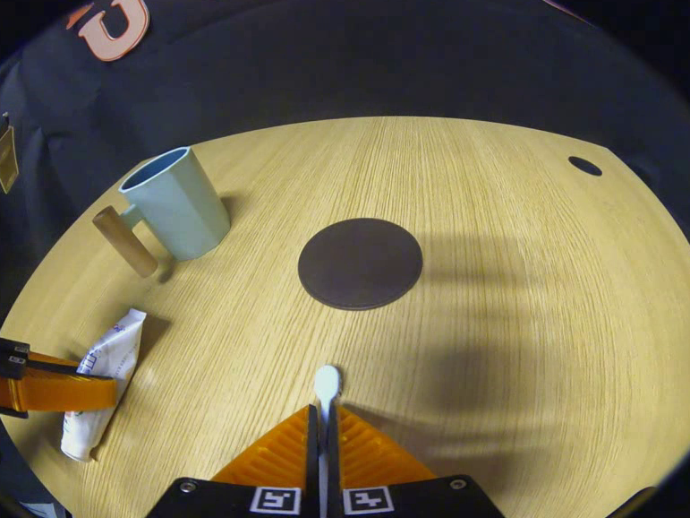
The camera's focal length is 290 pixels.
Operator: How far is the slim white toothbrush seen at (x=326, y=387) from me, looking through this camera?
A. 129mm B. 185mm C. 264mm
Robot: A
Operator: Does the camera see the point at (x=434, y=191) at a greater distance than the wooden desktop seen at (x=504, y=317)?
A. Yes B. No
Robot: A
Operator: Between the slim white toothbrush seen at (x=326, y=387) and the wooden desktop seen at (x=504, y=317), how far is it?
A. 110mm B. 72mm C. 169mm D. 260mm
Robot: A
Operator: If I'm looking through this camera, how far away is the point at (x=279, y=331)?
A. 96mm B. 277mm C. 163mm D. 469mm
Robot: C
